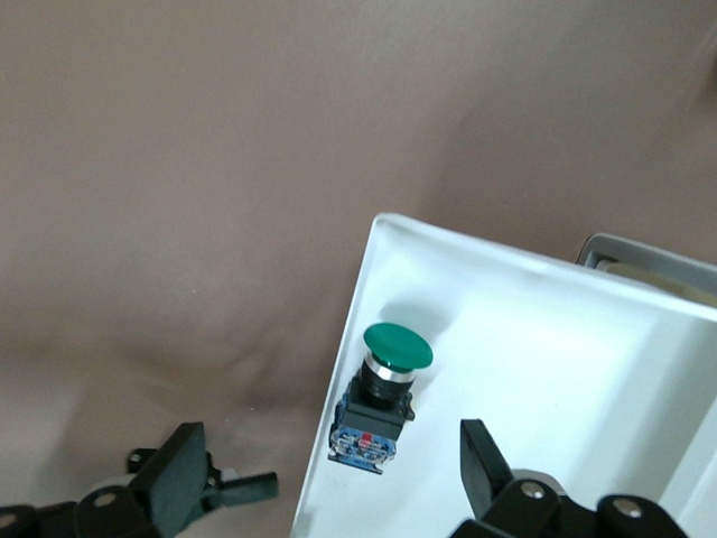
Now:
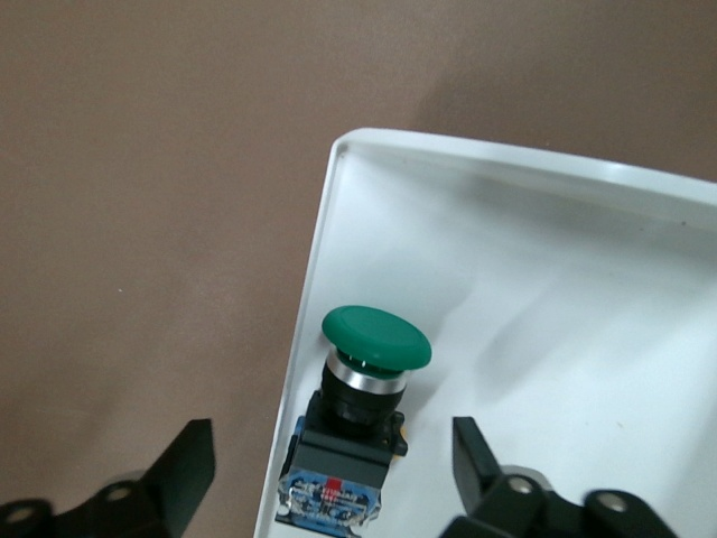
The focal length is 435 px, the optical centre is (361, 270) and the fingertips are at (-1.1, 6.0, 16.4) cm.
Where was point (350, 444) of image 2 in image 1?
[378, 412]
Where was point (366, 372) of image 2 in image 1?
[391, 368]
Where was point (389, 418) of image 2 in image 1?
[403, 396]
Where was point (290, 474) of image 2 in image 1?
[339, 430]
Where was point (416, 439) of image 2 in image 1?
[419, 410]
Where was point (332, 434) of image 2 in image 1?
[367, 405]
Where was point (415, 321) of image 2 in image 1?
[423, 334]
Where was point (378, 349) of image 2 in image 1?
[399, 354]
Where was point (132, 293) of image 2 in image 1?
[205, 294]
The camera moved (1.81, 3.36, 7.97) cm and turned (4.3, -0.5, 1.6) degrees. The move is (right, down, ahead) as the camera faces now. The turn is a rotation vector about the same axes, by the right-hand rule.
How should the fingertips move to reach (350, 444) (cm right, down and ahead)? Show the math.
In image 1: (378, 412)
Lens distortion: small
Without the rotation = (378, 412) rotated by (-4.3, 0.5, -1.6) degrees = (387, 449)
Disparity in x = 387 − 350 = 37 px
Pixels from centre = 387 − 361 = 26 px
Depth = (focal length × move right − pixels from centre × move ahead) / disparity = (435 × 1.81 − 26 × 7.97) / 37 = (787.35 − 207.22) / 37 = 580.13 / 37 = 15.7 cm
Right of the camera = (x − centre x) × depth / focal length = (350 − 361) × 15.7 / 435 = -0.4 cm
Down from the camera = (y − centre y) × depth / focal length = (444 − 270) × 15.7 / 435 = 6.3 cm
From the fingertips = (right, down, depth) − fingertips = (-0.4, 6.3, 15.7) − (-1.1, 6.0, 16.4) = (0.7, 0.3, -0.7) cm
Would closing now pinch that exact spot? yes
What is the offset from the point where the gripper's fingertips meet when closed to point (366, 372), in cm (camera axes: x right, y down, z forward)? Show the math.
In image 1: (391, 368)
Lens distortion: small
Without the rotation = (391, 368) rotated by (-4.3, 0.5, -1.6) degrees = (399, 402)
Disparity in x = 399 − 366 = 33 px
Pixels from centre = 399 − 361 = 38 px
Depth = (focal length × move right − pixels from centre × move ahead) / disparity = (435 × 1.81 − 38 × 7.97) / 33 = (787.35 − 302.86) / 33 = 484.49 / 33 = 14.7 cm
Right of the camera = (x − centre x) × depth / focal length = (366 − 361) × 14.7 / 435 = 0.2 cm
Down from the camera = (y − centre y) × depth / focal length = (372 − 270) × 14.7 / 435 = 3.4 cm
From the fingertips = (right, down, depth) − fingertips = (0.2, 3.4, 14.7) − (-1.1, 6.0, 16.4) = (1.3, -2.6, -1.7) cm
Would closing now pinch that exact spot? no
